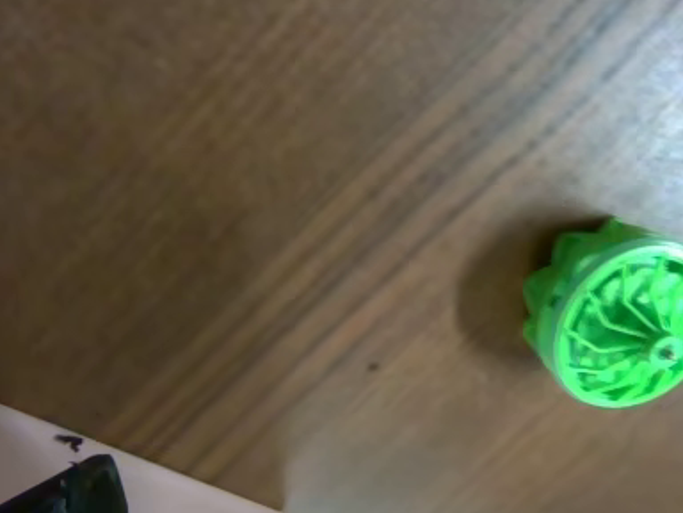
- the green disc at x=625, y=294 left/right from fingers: Right by 58 mm
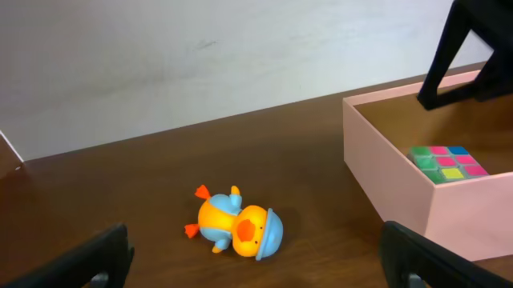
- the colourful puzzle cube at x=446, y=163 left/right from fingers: Right by 219 mm
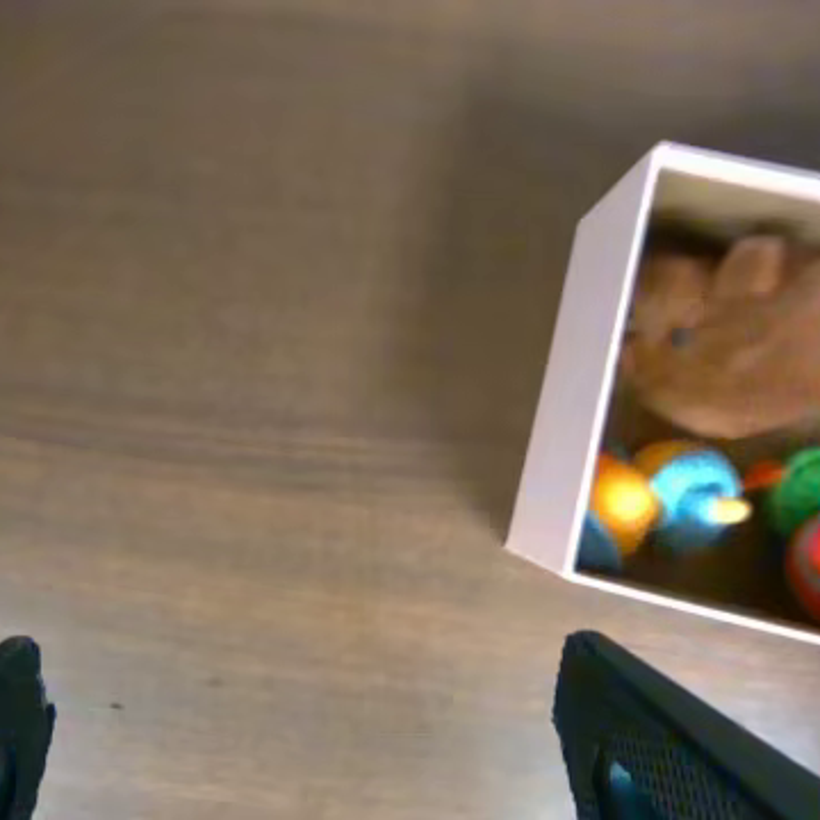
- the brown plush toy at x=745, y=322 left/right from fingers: Right by 190 mm
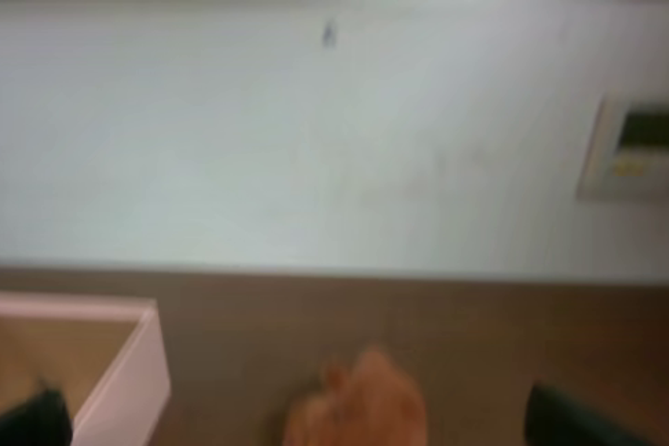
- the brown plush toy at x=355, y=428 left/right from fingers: Right by 51 mm
